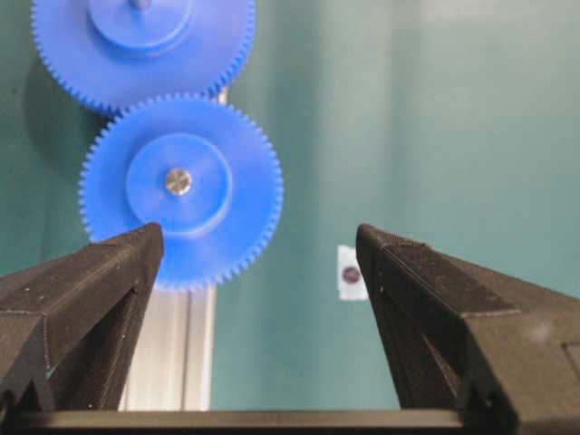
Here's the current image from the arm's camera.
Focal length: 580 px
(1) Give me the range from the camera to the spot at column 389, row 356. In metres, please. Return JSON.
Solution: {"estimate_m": 0.140}
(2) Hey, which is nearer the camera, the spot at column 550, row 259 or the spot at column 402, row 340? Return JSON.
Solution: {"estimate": "spot at column 402, row 340"}
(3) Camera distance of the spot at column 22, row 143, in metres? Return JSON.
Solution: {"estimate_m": 0.340}
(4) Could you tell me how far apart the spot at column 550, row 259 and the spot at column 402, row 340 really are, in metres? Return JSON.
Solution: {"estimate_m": 0.230}
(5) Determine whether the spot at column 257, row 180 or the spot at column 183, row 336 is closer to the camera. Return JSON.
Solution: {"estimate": "spot at column 257, row 180"}
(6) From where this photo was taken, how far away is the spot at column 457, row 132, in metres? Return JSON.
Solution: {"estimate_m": 0.349}
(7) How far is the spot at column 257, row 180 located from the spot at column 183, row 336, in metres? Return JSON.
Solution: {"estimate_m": 0.101}
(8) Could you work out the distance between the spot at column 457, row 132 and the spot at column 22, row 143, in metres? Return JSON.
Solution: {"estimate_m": 0.260}
